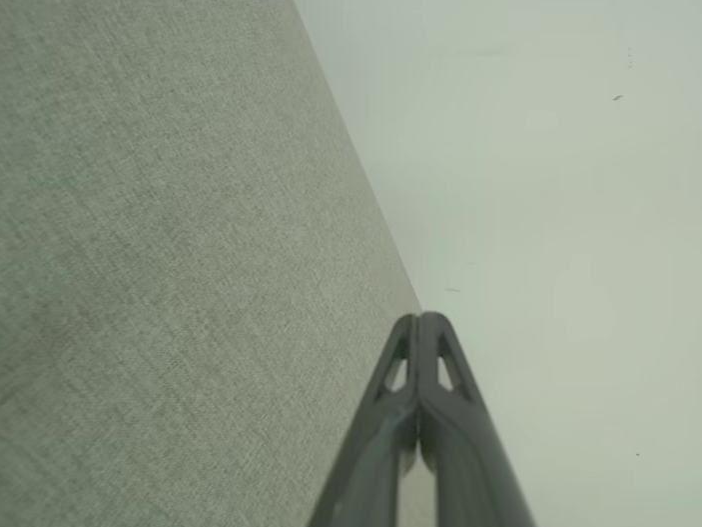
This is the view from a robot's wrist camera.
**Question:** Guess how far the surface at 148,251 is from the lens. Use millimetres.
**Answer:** It's roughly 197 mm from the lens.

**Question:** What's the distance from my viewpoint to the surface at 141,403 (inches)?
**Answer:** I'd estimate 6.8 in.

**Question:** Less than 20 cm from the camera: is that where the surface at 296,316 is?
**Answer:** no

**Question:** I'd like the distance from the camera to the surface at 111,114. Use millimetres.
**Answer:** That's 203 mm.

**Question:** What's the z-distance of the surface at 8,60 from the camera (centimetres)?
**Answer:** It's 17.0 cm away.

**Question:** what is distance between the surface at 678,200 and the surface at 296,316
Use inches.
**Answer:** That's roughly 15.9 in.

